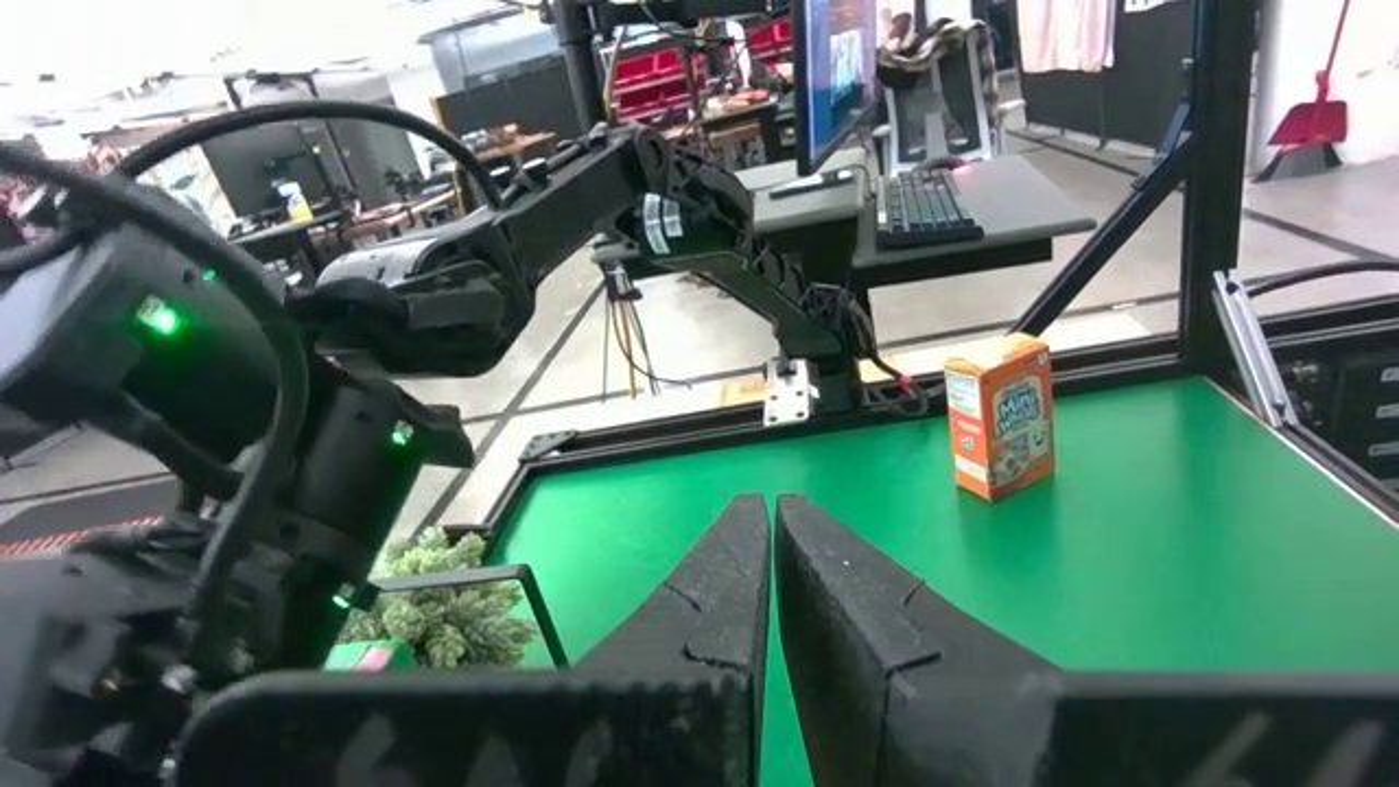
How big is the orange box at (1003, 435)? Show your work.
Actual span ≈ 12.9 cm
Endpoints: (995, 343), (1008, 493)
Apparent span = √((1008 − 995)² + (493 − 343)²) = 151 px
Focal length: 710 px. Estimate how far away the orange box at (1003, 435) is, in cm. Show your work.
Depth = focal length × actual span ÷ apparent span = 710 × 12.9 ÷ 151 = 60.7 cm
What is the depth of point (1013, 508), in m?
0.585
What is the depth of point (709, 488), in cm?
72.3
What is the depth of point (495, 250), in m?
0.301
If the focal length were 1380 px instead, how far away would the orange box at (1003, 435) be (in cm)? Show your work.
Depth = focal length × actual span ÷ apparent span = 1380 × 12.9 ÷ 151 = 117.9 cm
